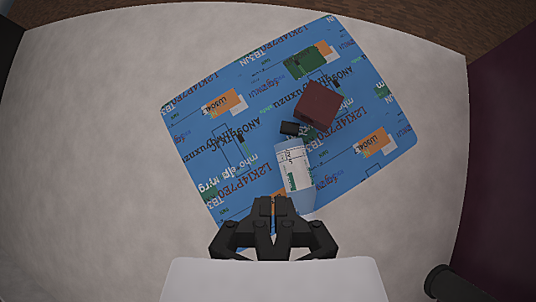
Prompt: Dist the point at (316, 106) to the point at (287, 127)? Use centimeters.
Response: 7.4

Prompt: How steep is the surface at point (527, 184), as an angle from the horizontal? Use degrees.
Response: 90

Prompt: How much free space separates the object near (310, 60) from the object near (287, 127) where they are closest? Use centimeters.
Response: 9.6

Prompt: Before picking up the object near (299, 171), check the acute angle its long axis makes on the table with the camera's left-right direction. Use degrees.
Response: 75

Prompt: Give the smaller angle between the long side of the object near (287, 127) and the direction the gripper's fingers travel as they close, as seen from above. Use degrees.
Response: 11

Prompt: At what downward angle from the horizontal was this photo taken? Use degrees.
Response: 83

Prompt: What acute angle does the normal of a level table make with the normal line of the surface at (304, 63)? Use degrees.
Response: 0

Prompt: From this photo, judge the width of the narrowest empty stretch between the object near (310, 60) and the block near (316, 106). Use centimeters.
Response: 3.0

